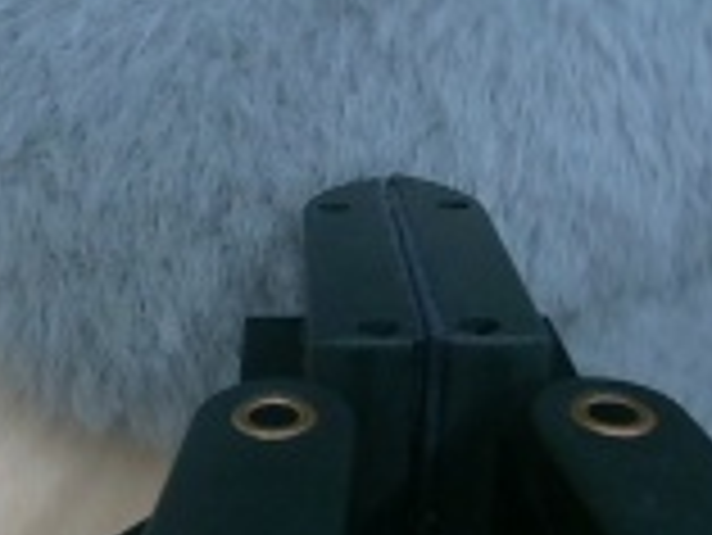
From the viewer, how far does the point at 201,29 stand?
122mm

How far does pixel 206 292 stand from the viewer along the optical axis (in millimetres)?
109

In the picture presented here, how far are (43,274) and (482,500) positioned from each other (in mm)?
57

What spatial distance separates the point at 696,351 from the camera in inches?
4.51

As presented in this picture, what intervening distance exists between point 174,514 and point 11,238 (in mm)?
62

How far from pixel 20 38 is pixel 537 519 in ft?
0.276

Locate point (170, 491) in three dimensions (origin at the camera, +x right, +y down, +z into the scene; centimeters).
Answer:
(-1.3, 1.5, 6.5)

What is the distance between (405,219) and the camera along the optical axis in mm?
103

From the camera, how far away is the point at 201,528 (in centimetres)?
6.2

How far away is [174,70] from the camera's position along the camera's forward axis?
119mm

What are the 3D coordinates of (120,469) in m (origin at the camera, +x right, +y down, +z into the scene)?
(-0.027, 0.023, 0.109)

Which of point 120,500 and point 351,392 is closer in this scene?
point 351,392

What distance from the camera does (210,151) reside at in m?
0.114

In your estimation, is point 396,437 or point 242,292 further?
point 242,292

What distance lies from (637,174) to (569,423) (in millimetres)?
55

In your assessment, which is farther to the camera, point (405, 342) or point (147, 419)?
point (147, 419)

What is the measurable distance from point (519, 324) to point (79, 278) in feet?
0.168

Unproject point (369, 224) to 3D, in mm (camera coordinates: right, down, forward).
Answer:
(1, -4, 102)

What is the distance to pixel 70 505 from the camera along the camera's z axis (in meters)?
0.113

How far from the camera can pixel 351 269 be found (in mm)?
92

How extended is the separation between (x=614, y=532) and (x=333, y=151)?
6.7 centimetres
